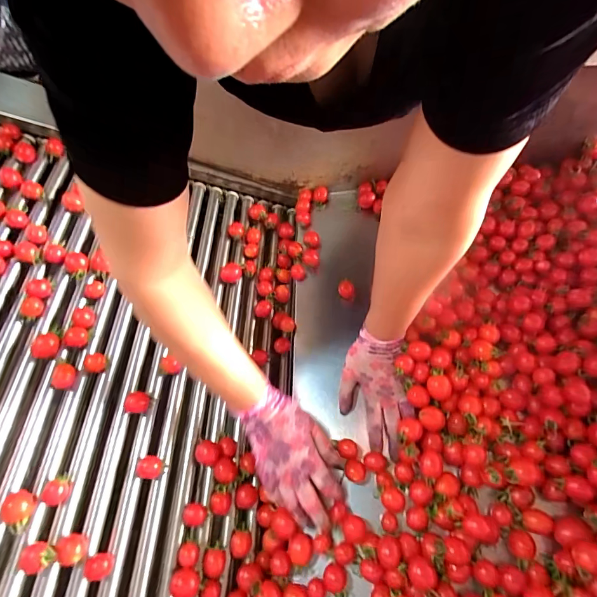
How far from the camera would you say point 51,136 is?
1.986ft

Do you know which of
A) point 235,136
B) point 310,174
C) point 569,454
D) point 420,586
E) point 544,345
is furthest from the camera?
point 310,174

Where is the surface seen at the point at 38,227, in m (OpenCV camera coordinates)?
(-0.386, -0.105, 0.542)

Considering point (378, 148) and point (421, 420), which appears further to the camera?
point (378, 148)

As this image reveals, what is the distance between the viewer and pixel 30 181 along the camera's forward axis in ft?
1.844

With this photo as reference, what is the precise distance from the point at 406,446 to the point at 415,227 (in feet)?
0.895

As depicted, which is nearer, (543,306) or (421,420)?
(421,420)

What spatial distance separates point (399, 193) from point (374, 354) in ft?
0.820

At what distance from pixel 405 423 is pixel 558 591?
0.706 feet

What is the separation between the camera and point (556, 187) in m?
0.596

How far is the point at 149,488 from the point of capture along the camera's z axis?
1.496ft

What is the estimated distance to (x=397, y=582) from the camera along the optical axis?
1.304 ft

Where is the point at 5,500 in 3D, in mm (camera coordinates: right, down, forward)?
(-321, 221, 399)

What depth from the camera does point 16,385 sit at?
1.489 feet

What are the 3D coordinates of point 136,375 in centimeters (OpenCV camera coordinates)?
(-22.7, 10.7, 51.2)

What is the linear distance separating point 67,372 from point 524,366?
590 mm

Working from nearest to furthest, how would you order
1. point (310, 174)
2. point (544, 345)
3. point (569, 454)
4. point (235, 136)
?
1. point (569, 454)
2. point (544, 345)
3. point (235, 136)
4. point (310, 174)

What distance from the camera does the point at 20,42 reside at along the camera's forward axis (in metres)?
1.280

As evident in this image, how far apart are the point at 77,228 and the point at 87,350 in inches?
7.91

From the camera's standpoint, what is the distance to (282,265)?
0.655 metres

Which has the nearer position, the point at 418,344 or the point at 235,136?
the point at 418,344

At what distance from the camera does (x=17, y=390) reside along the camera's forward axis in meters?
0.452

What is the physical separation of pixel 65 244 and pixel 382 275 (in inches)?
18.44
